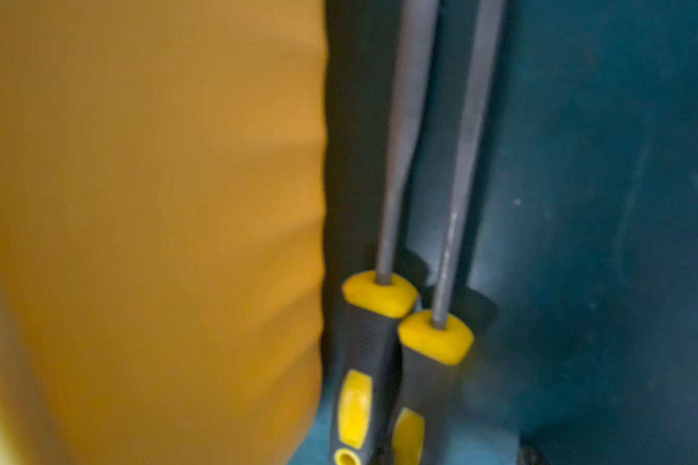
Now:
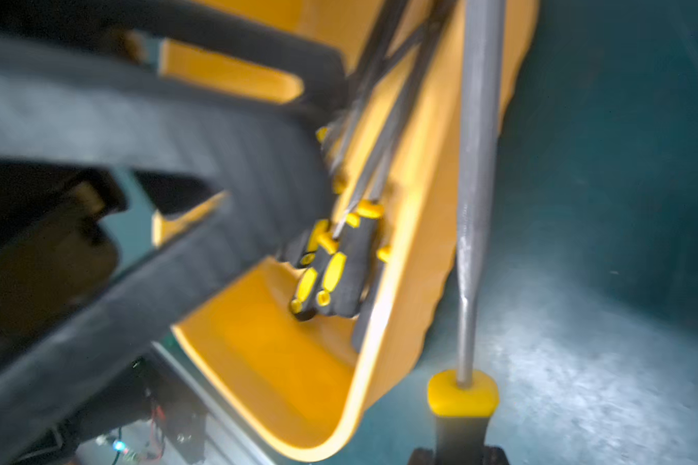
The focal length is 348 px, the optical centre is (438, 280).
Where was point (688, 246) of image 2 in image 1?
[661, 121]
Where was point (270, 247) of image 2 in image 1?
moved
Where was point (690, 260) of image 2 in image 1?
[661, 150]
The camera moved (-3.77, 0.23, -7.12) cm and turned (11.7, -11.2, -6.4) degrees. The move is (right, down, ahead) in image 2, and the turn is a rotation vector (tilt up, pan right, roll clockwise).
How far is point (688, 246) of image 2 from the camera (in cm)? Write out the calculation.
Match in image 1: (661, 121)
Lens distortion: small, but non-square pixels can throw off triangulation
Depth by eye: about 13.1 cm
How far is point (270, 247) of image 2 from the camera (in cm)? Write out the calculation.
Match in image 1: it moved, so can't triangulate
Depth by eye: about 5.7 cm
